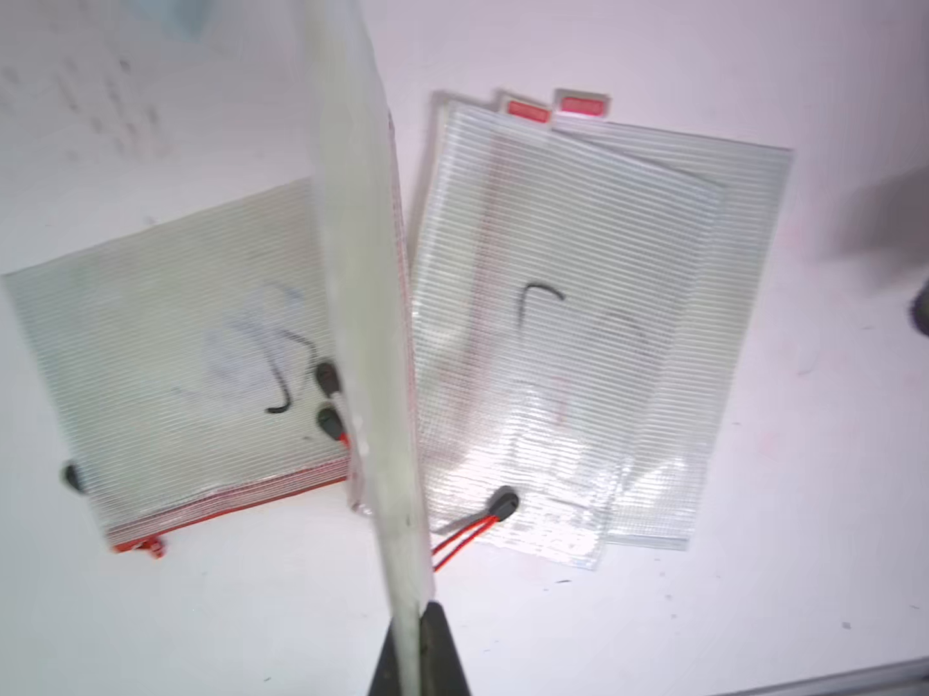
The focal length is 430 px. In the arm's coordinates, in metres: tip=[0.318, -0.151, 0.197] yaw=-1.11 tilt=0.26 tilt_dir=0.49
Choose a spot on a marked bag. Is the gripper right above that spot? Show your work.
Marked bag: at (185, 374)
Spot straight below the gripper: (423, 595)
Offset right in the image ≈ -0.156 m
Offset up in the image ≈ 0.015 m
Image right, in the arm's axes = (cos(yaw), sin(yaw)) = (cos(-1.11), sin(-1.11)) = (0.445, -0.896)
Image up, in the arm's axes = (-sin(yaw), cos(yaw)) = (0.896, 0.445)
Move = offset right × image right + offset up × image up = -0.156 × (0.445, -0.896) + 0.015 × (0.896, 0.445) = (-0.056, 0.146) m
Goal = tip + move = (0.318, -0.151) + (-0.056, 0.146) = (0.262, -0.005) m
Distance to move = √((-0.056)² + 0.146²) = 0.156 m
Lined up (within 0.02 m)? 0.156 ≥ 0.02, so no
